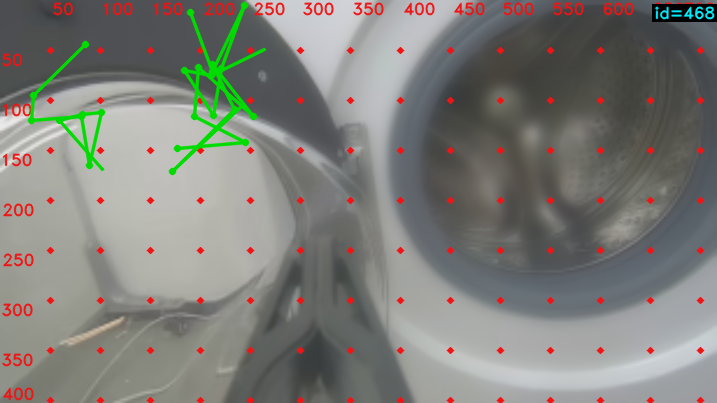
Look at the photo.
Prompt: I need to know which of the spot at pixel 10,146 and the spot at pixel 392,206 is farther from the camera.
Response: spot at pixel 392,206

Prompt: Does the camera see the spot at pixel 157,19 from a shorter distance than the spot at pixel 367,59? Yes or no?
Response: yes

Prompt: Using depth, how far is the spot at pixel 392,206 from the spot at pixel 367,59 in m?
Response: 0.148

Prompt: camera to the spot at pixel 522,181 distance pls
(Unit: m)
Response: 0.863

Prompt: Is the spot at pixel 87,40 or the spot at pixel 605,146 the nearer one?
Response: spot at pixel 87,40

